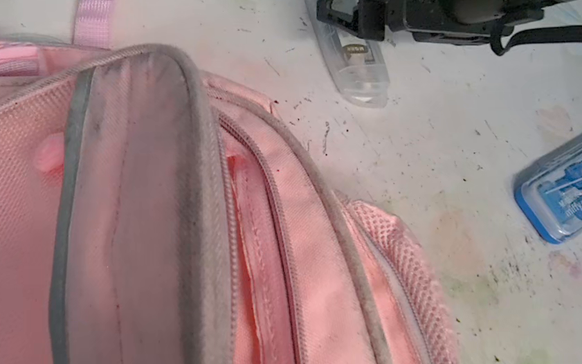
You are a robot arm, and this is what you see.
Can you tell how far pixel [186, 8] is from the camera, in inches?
Somewhere near 14.7 inches.

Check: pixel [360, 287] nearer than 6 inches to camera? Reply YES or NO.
NO.

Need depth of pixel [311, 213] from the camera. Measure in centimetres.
Around 20.2 centimetres.

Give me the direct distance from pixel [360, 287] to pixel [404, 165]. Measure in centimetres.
Best guess: 20.6 centimetres.

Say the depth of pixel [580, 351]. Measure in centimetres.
About 37.5 centimetres from the camera.

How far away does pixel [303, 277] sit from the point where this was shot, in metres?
Around 0.184 metres.

